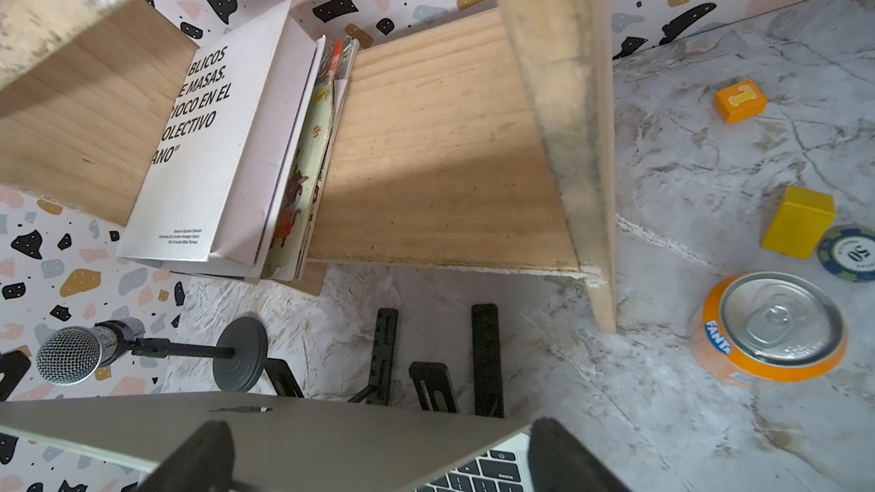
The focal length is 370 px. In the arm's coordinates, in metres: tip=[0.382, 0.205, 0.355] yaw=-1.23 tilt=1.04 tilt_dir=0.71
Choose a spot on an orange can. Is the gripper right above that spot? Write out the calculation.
Orange can: pixel (769, 333)
Spot straight below the gripper: (574, 433)
Offset right in the image ≈ 0.135 m
Offset up in the image ≈ 0.052 m
Image right, in the arm's axes = (cos(yaw), sin(yaw)) = (cos(-1.23), sin(-1.23)) = (0.334, -0.942)
Image up, in the arm's axes = (-sin(yaw), cos(yaw)) = (0.942, 0.334)
Move = offset right * image right + offset up * image up = 0.135 * (0.334, -0.942) + 0.052 * (0.942, 0.334) = (0.094, -0.110) m
Goal = tip + move = (0.382, 0.205) + (0.094, -0.110) = (0.476, 0.095) m
Length of the move = sqrt(0.094^2 + (-0.110)^2) = 0.145 m
Lined up (within 0.02 m)? 0.145 >= 0.02, so no
